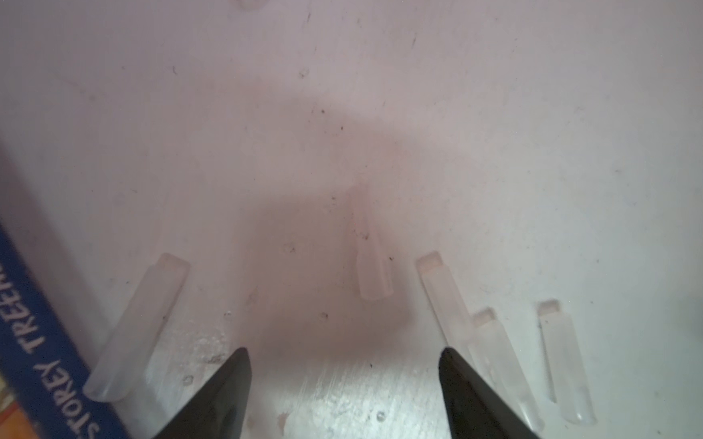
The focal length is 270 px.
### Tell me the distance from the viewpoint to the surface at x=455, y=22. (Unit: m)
0.12 metres

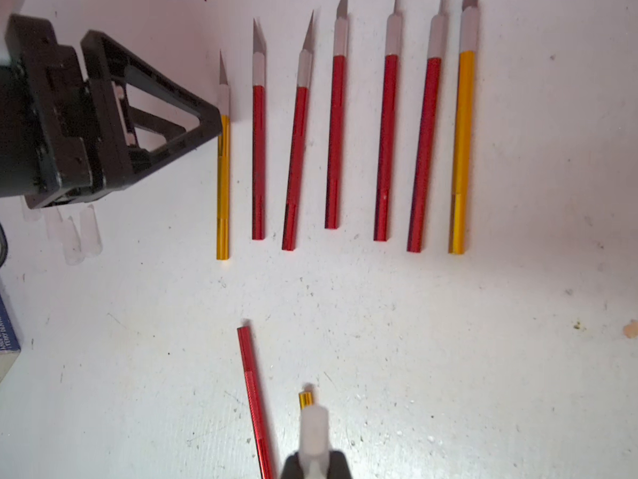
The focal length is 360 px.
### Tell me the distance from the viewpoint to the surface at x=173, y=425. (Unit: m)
0.27 metres

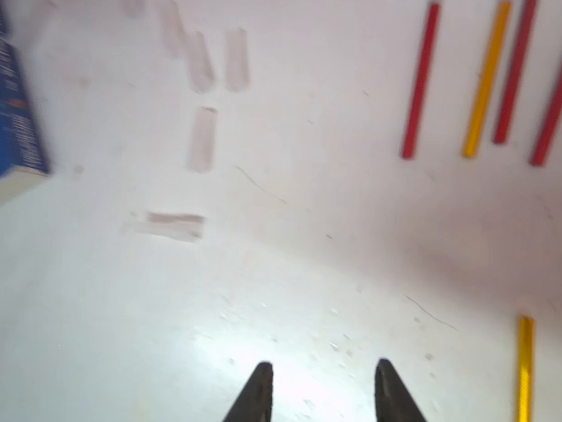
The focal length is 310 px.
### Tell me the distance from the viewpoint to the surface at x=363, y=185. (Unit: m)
0.19 metres

